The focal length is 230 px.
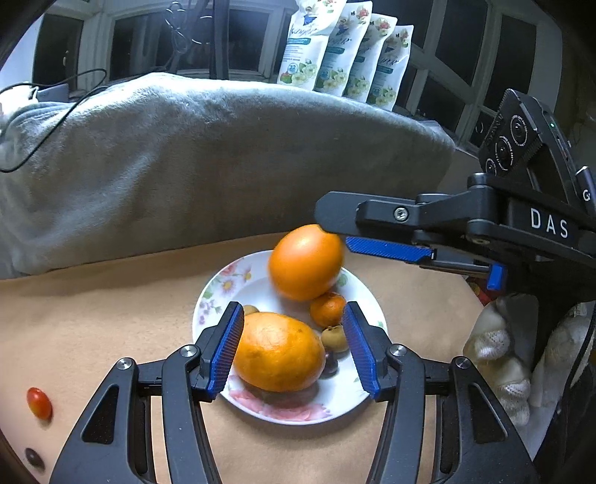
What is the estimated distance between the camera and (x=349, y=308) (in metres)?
0.113

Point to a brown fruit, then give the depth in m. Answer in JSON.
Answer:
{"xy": [333, 338], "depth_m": 0.194}

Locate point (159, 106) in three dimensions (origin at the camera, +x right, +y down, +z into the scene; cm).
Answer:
(-11.1, -11.8, 14.0)

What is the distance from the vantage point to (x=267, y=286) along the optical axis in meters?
0.238

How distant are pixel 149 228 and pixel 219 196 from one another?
0.079 metres

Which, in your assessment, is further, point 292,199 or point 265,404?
point 292,199

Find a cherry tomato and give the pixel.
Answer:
[39, 402]

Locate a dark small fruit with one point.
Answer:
[34,457]

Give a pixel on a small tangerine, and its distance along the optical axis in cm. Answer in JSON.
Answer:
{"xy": [328, 310], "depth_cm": 20.8}

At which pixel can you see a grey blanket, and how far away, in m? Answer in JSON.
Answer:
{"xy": [205, 164], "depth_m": 0.187}

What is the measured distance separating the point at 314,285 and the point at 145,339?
17.2 centimetres

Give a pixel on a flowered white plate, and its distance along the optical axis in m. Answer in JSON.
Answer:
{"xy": [220, 294], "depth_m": 0.208}

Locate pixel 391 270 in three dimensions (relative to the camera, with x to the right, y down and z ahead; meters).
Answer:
(0.139, 0.033, 0.302)

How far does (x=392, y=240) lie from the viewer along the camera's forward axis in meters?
0.087

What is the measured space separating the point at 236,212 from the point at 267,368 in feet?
0.543

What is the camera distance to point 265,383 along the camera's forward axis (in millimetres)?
132

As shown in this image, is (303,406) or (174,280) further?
(174,280)

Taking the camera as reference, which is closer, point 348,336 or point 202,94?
point 348,336

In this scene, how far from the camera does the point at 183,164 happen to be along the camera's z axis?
0.175 meters

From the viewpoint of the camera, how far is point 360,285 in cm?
24.0

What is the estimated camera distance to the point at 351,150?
249mm

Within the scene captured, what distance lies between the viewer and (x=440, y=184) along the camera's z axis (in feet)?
1.198

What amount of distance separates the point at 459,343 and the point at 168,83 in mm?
440
